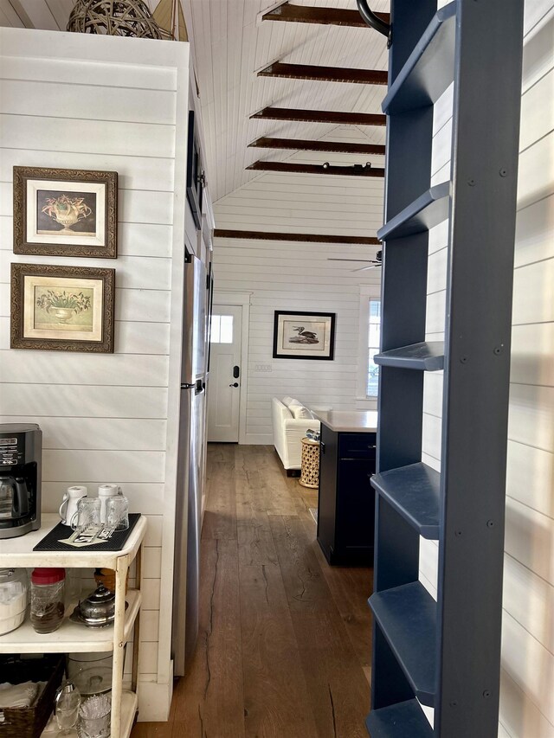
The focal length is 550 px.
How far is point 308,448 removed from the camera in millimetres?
5758

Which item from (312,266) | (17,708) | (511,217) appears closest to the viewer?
(511,217)

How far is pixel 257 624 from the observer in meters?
2.84

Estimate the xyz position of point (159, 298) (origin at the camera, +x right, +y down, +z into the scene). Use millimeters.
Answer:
(-447, -267, 2092)

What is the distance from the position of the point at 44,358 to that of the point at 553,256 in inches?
68.7

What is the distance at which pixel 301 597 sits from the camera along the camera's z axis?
3.16 metres

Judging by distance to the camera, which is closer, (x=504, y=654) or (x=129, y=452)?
(x=504, y=654)

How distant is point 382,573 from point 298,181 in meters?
7.16

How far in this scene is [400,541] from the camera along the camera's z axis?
148cm

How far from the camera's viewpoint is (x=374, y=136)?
759cm

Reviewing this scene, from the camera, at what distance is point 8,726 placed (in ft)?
5.72

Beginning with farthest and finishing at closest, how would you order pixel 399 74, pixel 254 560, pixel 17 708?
pixel 254 560 → pixel 17 708 → pixel 399 74

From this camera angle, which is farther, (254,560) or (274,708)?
(254,560)

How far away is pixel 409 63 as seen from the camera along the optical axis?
121 cm

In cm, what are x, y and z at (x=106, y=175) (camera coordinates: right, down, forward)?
(-63, -71, 202)

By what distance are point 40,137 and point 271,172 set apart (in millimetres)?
6143

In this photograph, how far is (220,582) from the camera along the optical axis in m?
3.30

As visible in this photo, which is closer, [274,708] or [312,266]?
[274,708]

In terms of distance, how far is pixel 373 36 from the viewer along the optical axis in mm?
4559

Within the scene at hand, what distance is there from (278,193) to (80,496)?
21.8ft

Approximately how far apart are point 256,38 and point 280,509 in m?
3.75

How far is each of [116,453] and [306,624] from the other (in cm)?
147

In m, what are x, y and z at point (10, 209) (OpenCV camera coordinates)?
(-0.98, -0.59, 2.02)
